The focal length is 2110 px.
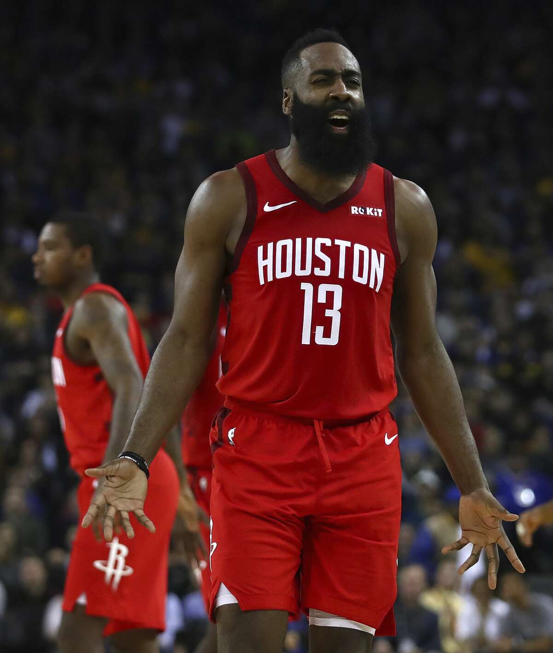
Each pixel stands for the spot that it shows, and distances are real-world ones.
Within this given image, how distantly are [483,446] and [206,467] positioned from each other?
1314cm

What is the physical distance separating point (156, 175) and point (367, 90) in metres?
5.70

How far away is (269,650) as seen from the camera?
21.1ft

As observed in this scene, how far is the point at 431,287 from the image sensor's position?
7.36 m

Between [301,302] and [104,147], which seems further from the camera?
[104,147]

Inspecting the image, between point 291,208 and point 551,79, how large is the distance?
3119 cm

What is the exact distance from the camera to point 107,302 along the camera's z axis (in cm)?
1015

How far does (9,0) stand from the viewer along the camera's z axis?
37.4 metres

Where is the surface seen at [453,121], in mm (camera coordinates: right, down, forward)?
(3070, -3553, 36562)

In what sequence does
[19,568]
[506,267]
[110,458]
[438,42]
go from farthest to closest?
[438,42], [506,267], [19,568], [110,458]

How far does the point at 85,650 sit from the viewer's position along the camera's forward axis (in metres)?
9.23

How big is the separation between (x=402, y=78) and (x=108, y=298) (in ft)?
92.9

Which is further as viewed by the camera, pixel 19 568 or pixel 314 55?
pixel 19 568

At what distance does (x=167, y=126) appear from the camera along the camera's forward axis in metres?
34.2

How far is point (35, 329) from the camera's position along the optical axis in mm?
25281

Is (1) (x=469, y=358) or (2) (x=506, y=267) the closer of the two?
(1) (x=469, y=358)

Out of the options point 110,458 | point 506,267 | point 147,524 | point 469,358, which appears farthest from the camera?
point 506,267

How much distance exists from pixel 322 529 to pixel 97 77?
95.3ft

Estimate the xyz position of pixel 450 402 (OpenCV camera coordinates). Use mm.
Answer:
(601, 261, 7293)

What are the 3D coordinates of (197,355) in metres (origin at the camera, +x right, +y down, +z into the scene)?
(-0.27, 0.10, 7.11)

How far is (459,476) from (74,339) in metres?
3.28

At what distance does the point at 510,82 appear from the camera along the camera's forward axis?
37719 mm

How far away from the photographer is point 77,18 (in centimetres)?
3741
